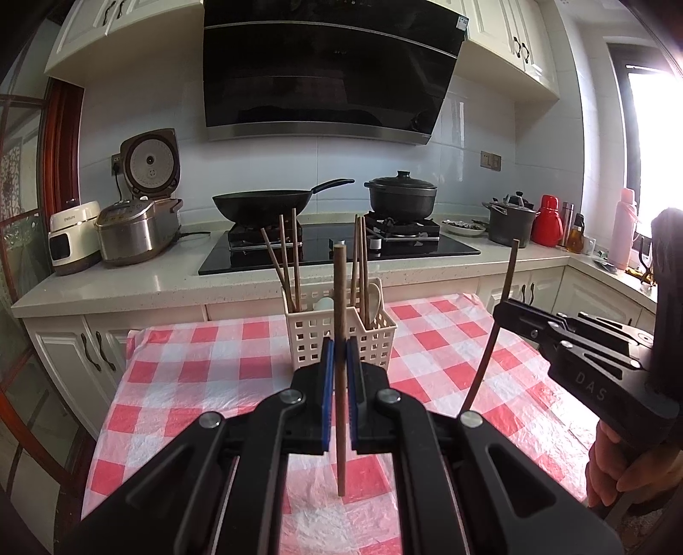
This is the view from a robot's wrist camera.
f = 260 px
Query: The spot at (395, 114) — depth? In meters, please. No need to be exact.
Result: 0.87 meters
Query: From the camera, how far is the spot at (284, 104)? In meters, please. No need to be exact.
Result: 0.76 meters
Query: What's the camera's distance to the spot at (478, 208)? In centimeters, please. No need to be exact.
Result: 130 centimeters
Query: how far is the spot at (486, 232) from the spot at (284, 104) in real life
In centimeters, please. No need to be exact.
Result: 100 centimeters
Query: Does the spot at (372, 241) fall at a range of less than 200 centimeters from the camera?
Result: Yes
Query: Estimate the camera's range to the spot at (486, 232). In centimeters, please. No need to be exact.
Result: 107 centimeters
